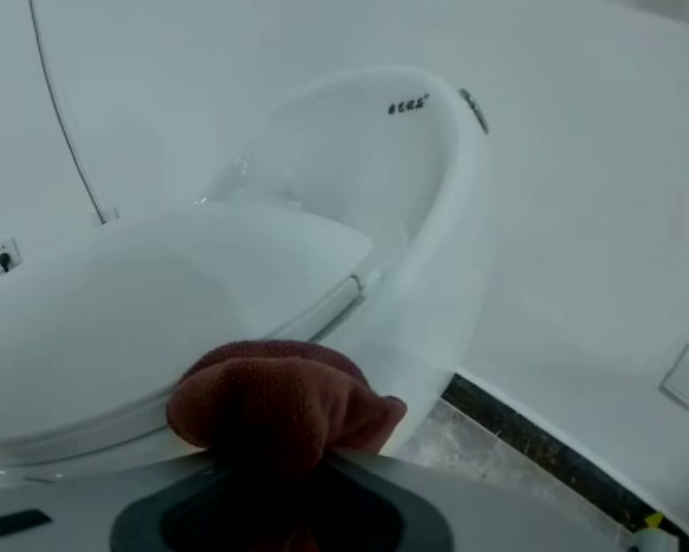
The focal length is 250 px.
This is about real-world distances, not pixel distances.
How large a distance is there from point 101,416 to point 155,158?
0.88 meters

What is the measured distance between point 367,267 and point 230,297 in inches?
3.50

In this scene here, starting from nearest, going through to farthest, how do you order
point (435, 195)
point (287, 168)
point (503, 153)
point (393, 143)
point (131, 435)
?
point (131, 435) → point (435, 195) → point (393, 143) → point (287, 168) → point (503, 153)

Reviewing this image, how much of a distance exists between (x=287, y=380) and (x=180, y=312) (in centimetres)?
8.5

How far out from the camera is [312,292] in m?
0.14

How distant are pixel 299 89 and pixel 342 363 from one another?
1.329 ft

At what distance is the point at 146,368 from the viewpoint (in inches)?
3.32

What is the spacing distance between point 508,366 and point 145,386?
23.97 inches

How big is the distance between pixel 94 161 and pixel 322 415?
91.4 cm

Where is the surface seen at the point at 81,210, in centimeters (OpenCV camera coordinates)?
(-76.0, -23.8, 51.3)

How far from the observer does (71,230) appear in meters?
0.50

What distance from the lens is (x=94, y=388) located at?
0.07 metres

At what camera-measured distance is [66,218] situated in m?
0.48

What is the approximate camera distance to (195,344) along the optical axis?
105 millimetres

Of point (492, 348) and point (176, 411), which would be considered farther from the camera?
point (492, 348)

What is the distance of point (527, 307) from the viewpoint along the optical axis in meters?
0.44

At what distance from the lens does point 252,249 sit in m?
0.18

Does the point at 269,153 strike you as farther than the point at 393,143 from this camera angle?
Yes

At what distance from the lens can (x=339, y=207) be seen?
11.56 inches

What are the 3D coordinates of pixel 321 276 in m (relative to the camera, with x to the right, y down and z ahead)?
(-0.014, 0.000, 0.157)

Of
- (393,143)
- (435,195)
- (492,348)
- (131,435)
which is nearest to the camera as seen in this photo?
(131,435)

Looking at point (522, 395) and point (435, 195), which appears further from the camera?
point (522, 395)

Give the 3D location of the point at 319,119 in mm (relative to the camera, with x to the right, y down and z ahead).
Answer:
(-26, -203, 312)
